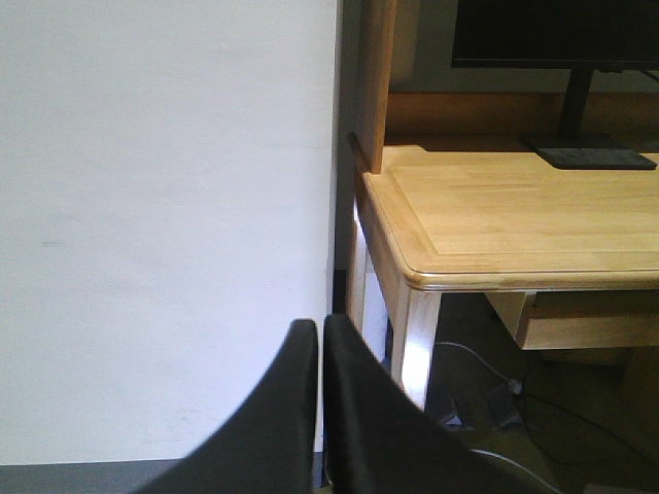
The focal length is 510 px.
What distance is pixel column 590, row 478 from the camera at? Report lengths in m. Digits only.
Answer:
1.174
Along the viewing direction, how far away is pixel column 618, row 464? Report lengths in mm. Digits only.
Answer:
1208
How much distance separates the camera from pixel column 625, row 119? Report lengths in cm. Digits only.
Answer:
103.0
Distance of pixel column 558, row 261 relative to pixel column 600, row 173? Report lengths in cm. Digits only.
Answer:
33.5
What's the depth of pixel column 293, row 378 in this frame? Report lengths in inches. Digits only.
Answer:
3.5
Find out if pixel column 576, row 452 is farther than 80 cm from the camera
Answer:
yes
